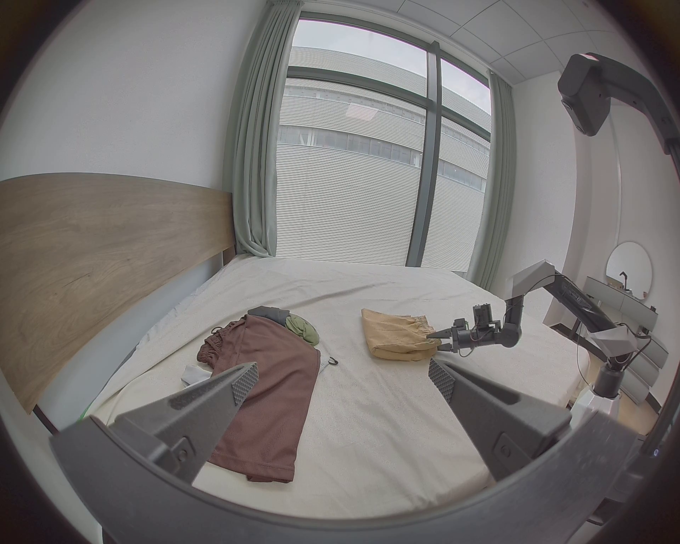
Query: The spot at (489, 262) and the spot at (345, 162): distance?
(a) 118 centimeters
(b) 46 centimeters
(c) 73 centimeters
(d) 189 centimeters
Result: d
Query: The spot at (489, 262): less than 90 centimeters from camera?
(a) No
(b) Yes
Result: a
Query: Is the spot at (272, 280) or is the spot at (473, 142) the farther one from the camera?
(a) the spot at (272, 280)
(b) the spot at (473, 142)
Result: b
Query: Tell me whether the spot at (268, 289) is closer to the camera than the spot at (345, 162).
(a) No
(b) Yes
Result: b
Query: How far from the camera would you say the spot at (495, 244) is?
(a) 112 centimeters
(b) 169 centimeters
(c) 254 centimeters
Result: b
Query: Camera distance of the spot at (302, 118)?
(a) 120 centimeters
(b) 174 centimeters
Result: a
Query: So how far is the spot at (302, 118) from the spot at (495, 244)?
(a) 58 centimeters
(b) 232 centimeters
(c) 116 centimeters
Result: b
